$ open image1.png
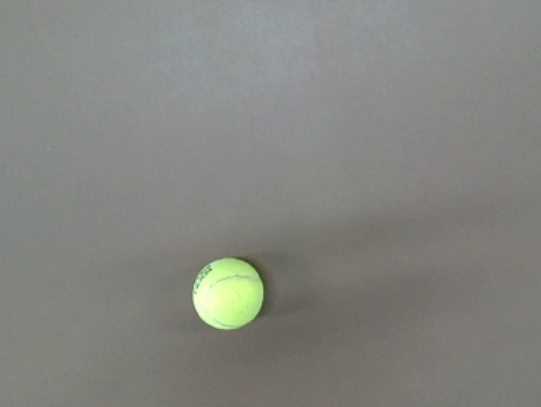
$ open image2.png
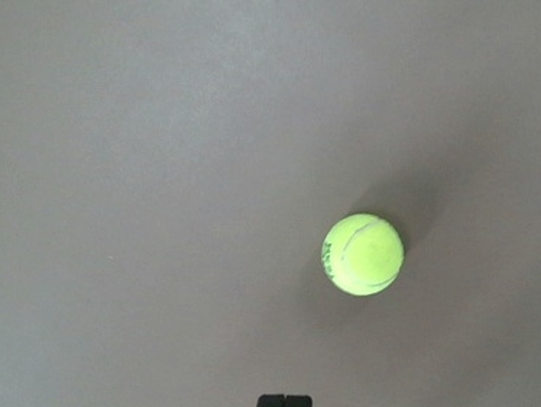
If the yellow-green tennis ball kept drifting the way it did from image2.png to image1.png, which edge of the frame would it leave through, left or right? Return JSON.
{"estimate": "left"}
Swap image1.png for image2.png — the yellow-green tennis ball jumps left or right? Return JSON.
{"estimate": "right"}
